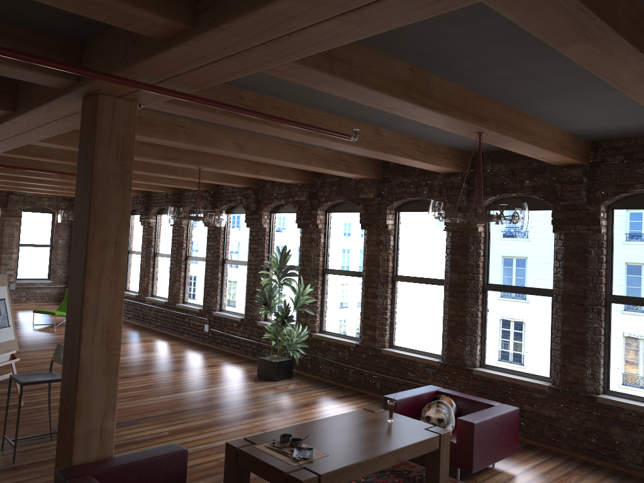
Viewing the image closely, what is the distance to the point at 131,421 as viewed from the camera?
6.39m

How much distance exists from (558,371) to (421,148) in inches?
115

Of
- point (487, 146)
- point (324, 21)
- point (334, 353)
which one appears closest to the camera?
point (324, 21)

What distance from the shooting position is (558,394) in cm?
614

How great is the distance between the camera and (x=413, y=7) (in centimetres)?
223

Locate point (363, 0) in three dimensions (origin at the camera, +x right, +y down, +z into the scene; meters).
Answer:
(0.16, -0.85, 2.19)

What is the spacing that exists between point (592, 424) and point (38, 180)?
11016 mm

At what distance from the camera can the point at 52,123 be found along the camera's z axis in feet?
16.3

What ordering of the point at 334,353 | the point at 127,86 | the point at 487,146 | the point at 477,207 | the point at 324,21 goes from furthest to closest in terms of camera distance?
1. the point at 334,353
2. the point at 487,146
3. the point at 477,207
4. the point at 127,86
5. the point at 324,21

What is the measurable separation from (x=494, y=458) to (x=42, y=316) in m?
12.2

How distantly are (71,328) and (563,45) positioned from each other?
3504 mm

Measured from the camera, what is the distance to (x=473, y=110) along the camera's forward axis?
4398mm

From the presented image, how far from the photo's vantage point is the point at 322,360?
28.9ft

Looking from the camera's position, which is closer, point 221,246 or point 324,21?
point 324,21

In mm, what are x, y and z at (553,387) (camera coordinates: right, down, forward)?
(2564, 1901, 6181)

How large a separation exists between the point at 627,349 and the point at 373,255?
3.52 m

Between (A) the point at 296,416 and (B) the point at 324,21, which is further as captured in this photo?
(A) the point at 296,416

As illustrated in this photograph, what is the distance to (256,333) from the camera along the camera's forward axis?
33.0 feet

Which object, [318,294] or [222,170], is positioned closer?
[222,170]

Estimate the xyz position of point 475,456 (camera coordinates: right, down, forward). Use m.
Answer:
(1.37, 2.16, 5.00)

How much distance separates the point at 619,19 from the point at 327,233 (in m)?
6.92

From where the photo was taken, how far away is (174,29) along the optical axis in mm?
2700

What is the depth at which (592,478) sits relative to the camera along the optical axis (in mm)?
5396
